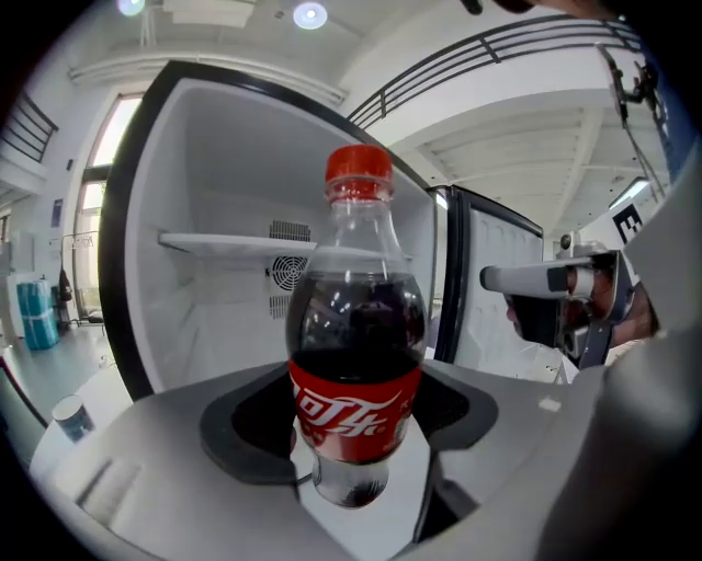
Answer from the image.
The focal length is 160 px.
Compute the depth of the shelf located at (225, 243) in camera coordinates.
Approximately 12.4 centimetres.
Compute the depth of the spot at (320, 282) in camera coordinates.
Approximately 5.4 centimetres.
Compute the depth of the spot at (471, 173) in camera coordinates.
Approximately 192.8 centimetres.
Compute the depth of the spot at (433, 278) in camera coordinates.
Approximately 29.8 centimetres.
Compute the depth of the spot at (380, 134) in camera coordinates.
Approximately 158.4 centimetres.
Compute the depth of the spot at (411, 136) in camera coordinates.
Approximately 127.5 centimetres.
